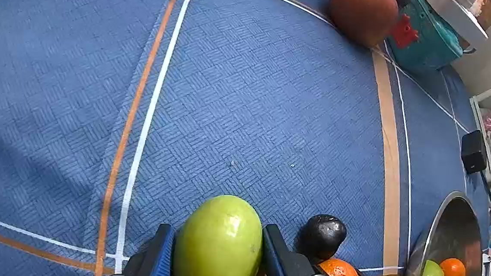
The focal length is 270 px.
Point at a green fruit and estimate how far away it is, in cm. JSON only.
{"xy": [216, 261], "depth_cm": 9.9}
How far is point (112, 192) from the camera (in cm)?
12.4
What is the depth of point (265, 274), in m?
0.118
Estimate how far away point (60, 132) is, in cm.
12.1
